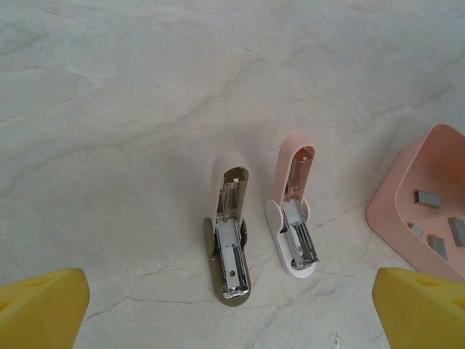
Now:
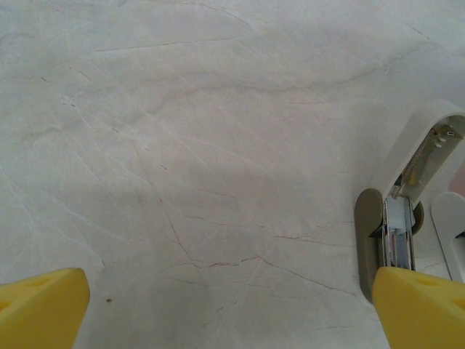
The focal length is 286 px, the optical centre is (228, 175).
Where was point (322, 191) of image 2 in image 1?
[176, 224]
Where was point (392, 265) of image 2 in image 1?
[229, 274]
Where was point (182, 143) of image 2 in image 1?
[40, 218]
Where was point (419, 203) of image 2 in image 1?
[243, 220]
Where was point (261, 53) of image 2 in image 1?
[105, 107]
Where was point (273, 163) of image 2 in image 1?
[129, 212]
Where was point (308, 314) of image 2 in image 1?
[175, 329]
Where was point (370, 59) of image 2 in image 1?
[207, 88]
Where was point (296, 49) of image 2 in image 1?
[137, 95]
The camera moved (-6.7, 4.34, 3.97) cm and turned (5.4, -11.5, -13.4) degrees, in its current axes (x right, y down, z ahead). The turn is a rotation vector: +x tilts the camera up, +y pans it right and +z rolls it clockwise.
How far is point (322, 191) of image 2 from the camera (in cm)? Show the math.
In image 1: (176, 224)
Lens distortion: small
Corrected for the turn = (176, 224) rotated by (-5.4, 11.5, 13.4) degrees = (220, 244)
Shift in x = 220 − 322 = -102 px
Pixels from centre = 220 − 228 = -8 px
Depth = (focal length × move right − pixels from centre × move ahead) / shift = (286 × (-6.7) − (-8) × 3.97) / (-102) = (-1916.2 − (-31.76)) / (-102) = -1884.44 / (-102) = 18.5 cm
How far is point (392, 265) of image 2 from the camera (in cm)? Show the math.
In image 1: (229, 274)
Lens distortion: small
Corrected for the turn = (229, 274) rotated by (-5.4, 11.5, 13.4) degrees = (260, 311)
Shift in x = 260 − 392 = -132 px
Pixels from centre = 260 − 228 = 32 px
Depth = (focal length × move right − pixels from centre × move ahead) / shift = (286 × (-6.7) − 32 × 3.97) / (-132) = (-1916.2 − 127.04) / (-132) = -2043.24 / (-132) = 15.5 cm
